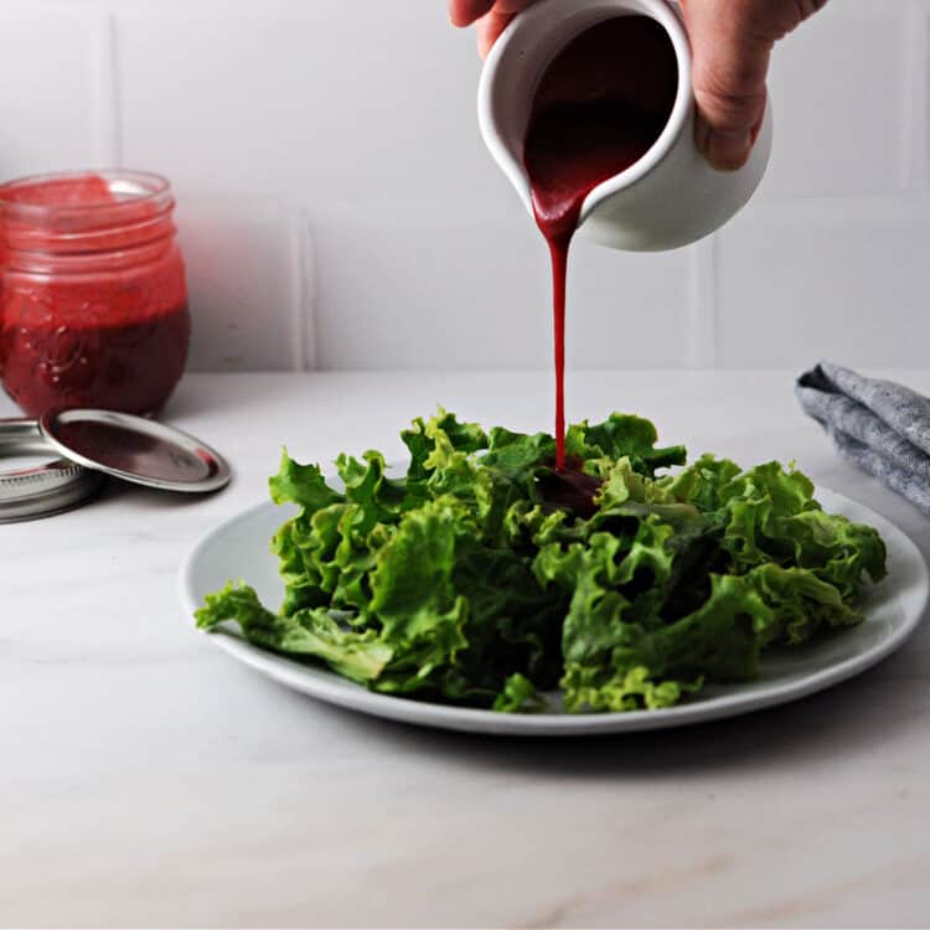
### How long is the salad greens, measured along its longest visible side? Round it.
Approximately 23cm

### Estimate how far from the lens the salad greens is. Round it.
Approximately 80cm

